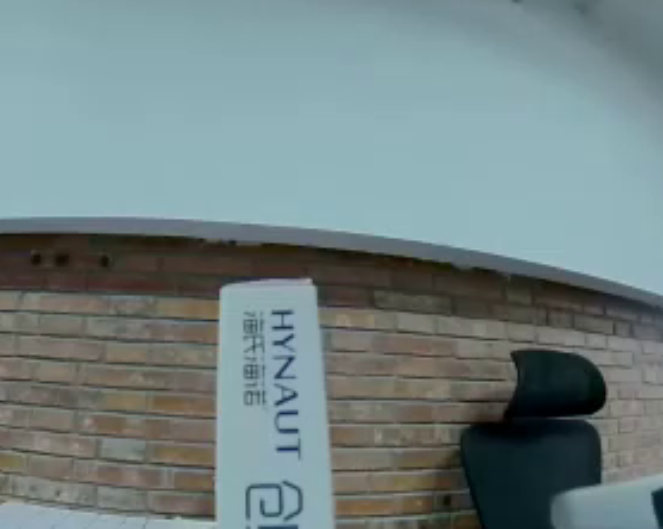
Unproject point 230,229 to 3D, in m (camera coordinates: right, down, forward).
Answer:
(-0.227, -0.084, 0.811)

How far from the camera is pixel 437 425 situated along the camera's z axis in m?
0.882

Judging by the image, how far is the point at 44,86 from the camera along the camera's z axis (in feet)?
2.611

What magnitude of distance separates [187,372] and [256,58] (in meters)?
0.857

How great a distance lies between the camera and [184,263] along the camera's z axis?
2.812 ft

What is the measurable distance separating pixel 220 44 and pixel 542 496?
57.84 inches

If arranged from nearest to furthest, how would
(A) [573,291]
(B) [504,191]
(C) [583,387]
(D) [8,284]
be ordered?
1. (D) [8,284]
2. (C) [583,387]
3. (B) [504,191]
4. (A) [573,291]

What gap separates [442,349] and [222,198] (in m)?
0.677

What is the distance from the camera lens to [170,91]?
33.99 inches

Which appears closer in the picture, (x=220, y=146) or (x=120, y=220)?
(x=120, y=220)

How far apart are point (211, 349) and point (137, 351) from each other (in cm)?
18.1

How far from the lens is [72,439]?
63.5 centimetres

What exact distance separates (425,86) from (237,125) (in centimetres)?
56.3

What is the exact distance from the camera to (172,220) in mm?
756

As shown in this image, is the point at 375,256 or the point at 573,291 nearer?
the point at 375,256

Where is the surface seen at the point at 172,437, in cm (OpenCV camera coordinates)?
(-35.9, 39.0, 70.3)

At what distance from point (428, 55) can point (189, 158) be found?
2.641 ft

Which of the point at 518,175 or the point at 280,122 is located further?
the point at 518,175

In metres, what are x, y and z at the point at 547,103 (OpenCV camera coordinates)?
(0.752, -0.580, 1.206)

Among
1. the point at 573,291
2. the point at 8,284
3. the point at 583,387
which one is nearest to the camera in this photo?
the point at 8,284

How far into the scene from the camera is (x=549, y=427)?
0.881 meters

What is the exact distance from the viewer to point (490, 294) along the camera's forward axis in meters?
1.058

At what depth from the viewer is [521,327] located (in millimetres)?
1054
